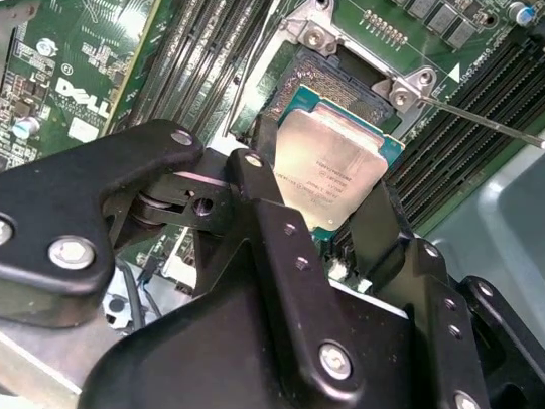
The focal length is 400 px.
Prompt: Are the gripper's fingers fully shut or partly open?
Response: They are partly open, with a processor chip between them.

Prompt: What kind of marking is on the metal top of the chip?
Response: Small, faint printed text

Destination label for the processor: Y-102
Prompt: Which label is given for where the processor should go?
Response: Y-102

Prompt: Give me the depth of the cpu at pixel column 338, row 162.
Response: 14.5cm

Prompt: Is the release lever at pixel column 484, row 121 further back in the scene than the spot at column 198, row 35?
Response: no

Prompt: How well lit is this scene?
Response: Brightly lit

